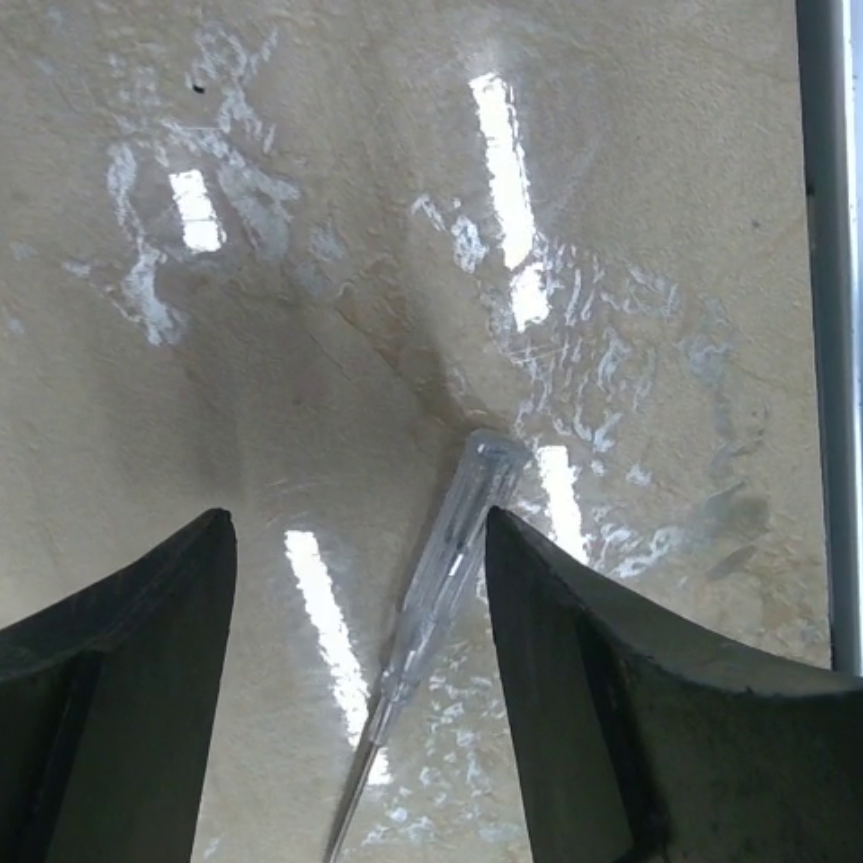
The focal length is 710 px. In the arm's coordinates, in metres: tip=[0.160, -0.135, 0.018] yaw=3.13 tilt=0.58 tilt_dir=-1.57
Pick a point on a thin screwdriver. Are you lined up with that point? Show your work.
Thin screwdriver: at (489, 468)
Going straight down, the gripper lands at: (361, 504)
Offset right in the image: about 0.029 m
Offset up in the image: about 0.009 m
Image right, in the arm's axes = (cos(yaw), sin(yaw)) = (cos(3.13), sin(3.13)) = (-1.000, 0.012)
Image up, in the arm's axes = (-sin(yaw), cos(yaw)) = (-0.012, -1.000)
Move = offset right * image right + offset up * image up = 0.029 * (-1.000, 0.012) + 0.009 * (-0.012, -1.000) = (-0.029, -0.009) m
Target = tip + move = (0.160, -0.135) + (-0.029, -0.009) = (0.131, -0.144) m
Length of the move = sqrt((-0.029)^2 + (-0.009)^2) = 0.030 m
Lined up (within 0.02 m)? 0.030 >= 0.02, so no
